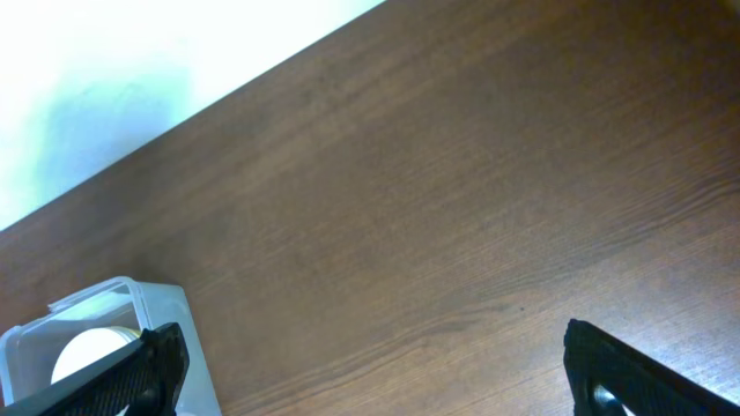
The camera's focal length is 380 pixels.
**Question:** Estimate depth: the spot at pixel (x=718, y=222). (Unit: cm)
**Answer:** 38.1

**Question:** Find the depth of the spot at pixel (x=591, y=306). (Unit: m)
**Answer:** 0.391

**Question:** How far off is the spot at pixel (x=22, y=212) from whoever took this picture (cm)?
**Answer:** 56.8

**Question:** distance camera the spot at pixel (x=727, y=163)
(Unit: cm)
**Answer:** 38.9

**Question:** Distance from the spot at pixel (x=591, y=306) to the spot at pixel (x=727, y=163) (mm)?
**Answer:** 207

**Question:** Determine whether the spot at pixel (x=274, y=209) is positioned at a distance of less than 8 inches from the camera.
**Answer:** no

